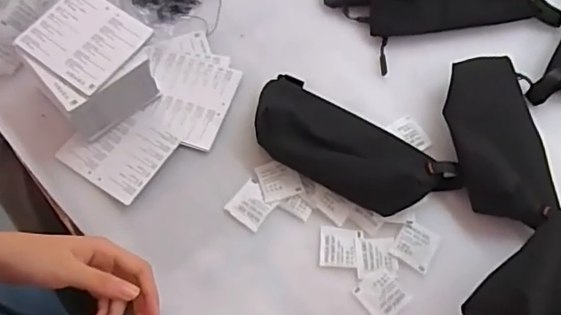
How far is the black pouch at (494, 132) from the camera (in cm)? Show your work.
Edge pixels: (482, 56), (532, 228)
True size ≈ 18.1 cm
Size in pixels = sqrt((532 - 482)^2 + (228 - 56)^2) = 179 px
Focal length ≈ 530 px
Depth = focal length * true size / size in pixels = 530 * 18.1 / 179 = 53.6 cm
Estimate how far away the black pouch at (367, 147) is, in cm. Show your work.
Edge pixels: (264, 84), (460, 188)
True size ≈ 21.7 cm
Size in pixels = sqrt((460 - 264)^2 + (188 - 84)^2) = 222 px
Depth = focal length * true size / size in pixels = 530 * 21.7 / 222 = 51.8 cm
